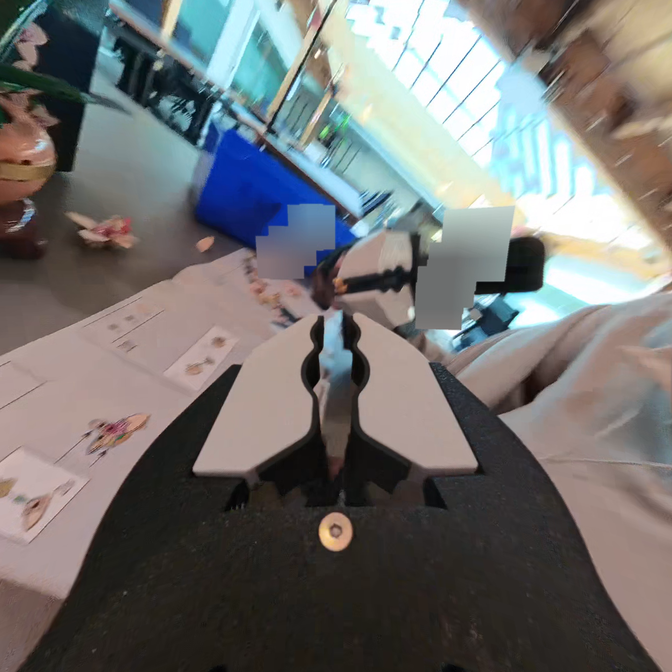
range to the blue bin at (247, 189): 36.6 centimeters
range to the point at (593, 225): 458.1 centimeters
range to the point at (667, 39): 237.0 centimeters
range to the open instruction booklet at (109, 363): 16.3 centimeters
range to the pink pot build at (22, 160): 14.2 centimeters
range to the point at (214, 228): 40.1 centimeters
